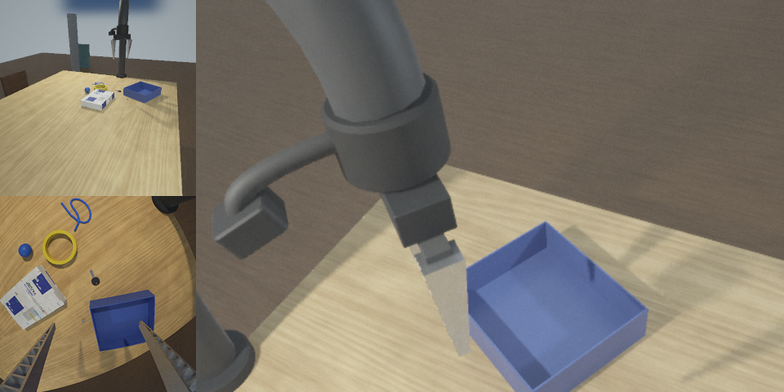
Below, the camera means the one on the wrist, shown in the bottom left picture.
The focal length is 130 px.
Operator: Please compare the ball at x=24, y=250 and point x=115, y=375 and say which is nearer to the camera.
Robot: the ball at x=24, y=250
Operator: Relative to the camera, is the book at x=32, y=298 farther off than the bin at x=122, y=319?
Robot: no
Operator: Depth estimate for the key at x=94, y=279, please.
Robot: 36.4 centimeters
Operator: Is point x=168, y=343 or point x=5, y=222 the nearer one?
Robot: point x=5, y=222
